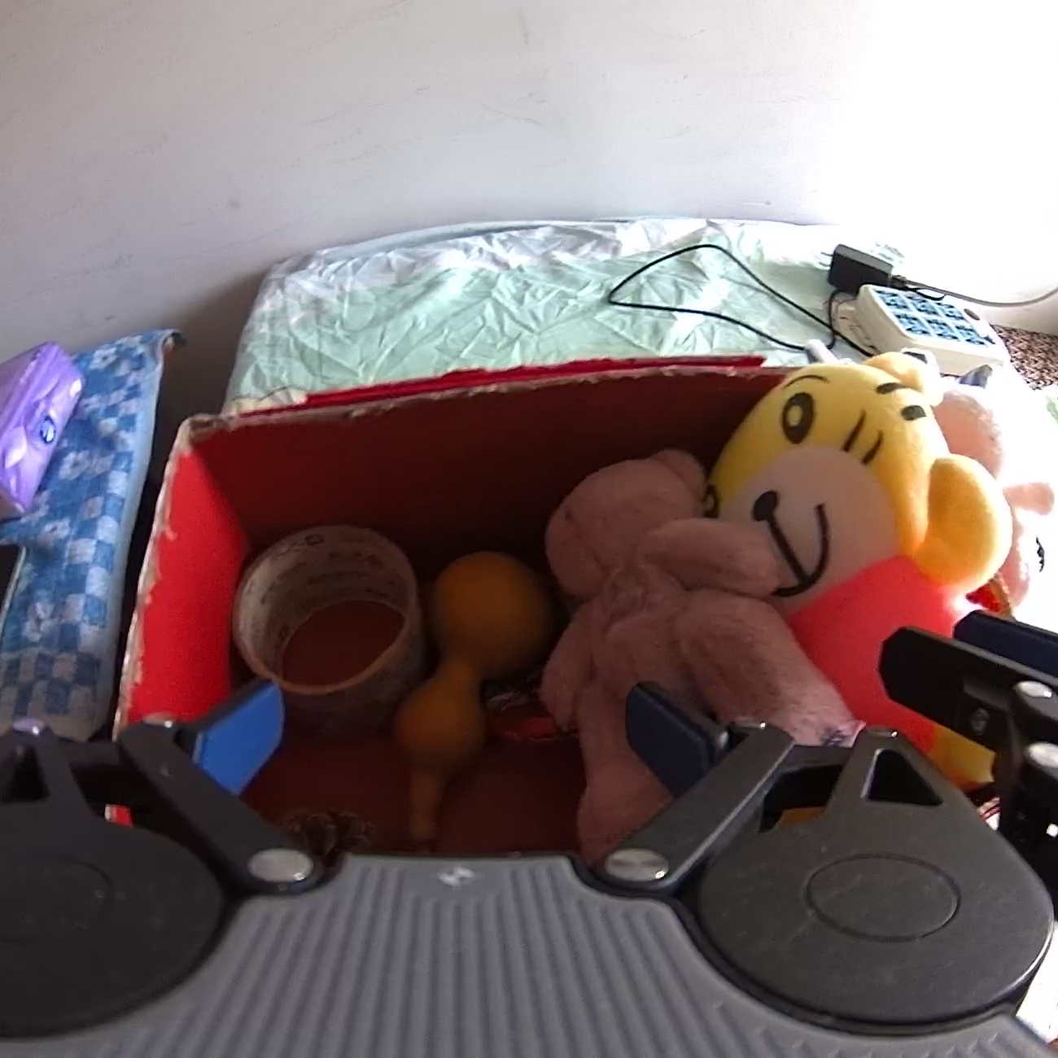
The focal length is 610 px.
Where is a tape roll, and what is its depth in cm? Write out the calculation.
Position in the image: (322, 567)
Edge pixels: (315, 527), (341, 735)
Size in the image = √((341 − 315)² + (735 − 527)²) = 210 px
Actual size ≈ 9.1 cm
Distance from the camera = focal length × actual size ÷ size in the image = 610 × 9.1 ÷ 210 = 26.4 cm
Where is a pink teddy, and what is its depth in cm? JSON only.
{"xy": [671, 589], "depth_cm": 19.0}
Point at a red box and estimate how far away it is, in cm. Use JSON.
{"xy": [453, 465], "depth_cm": 24.0}
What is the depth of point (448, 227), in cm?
54.0
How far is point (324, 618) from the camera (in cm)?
29.8
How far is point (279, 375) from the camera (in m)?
0.432
